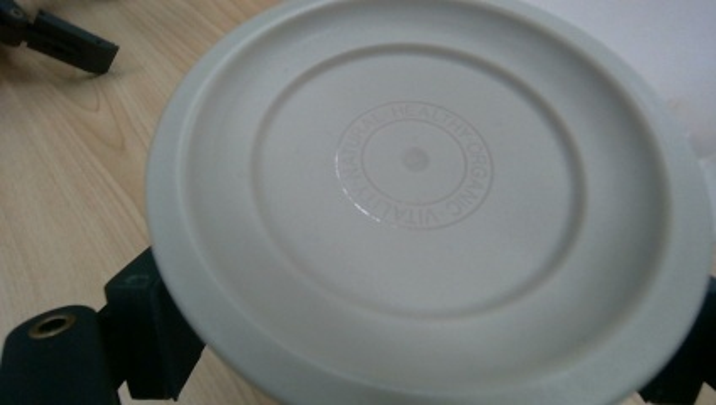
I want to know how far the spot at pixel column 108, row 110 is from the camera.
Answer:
~22.0 cm
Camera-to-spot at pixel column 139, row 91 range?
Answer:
~23.0 cm
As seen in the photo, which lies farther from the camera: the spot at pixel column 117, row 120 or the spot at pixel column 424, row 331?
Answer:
The spot at pixel column 117, row 120
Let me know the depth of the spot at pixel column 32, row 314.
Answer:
~15.4 cm
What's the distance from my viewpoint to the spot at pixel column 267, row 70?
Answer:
~8.7 cm
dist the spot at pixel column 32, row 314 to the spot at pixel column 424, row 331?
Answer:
~17.6 cm
